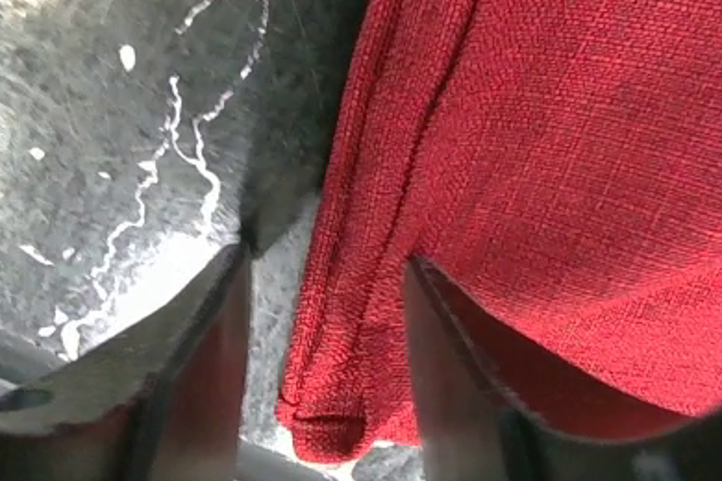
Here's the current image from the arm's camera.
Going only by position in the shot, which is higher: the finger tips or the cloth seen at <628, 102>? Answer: In the shot, the cloth seen at <628, 102> appears higher than the finger tips.
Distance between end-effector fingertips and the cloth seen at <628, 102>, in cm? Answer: It's 6.7 centimeters.
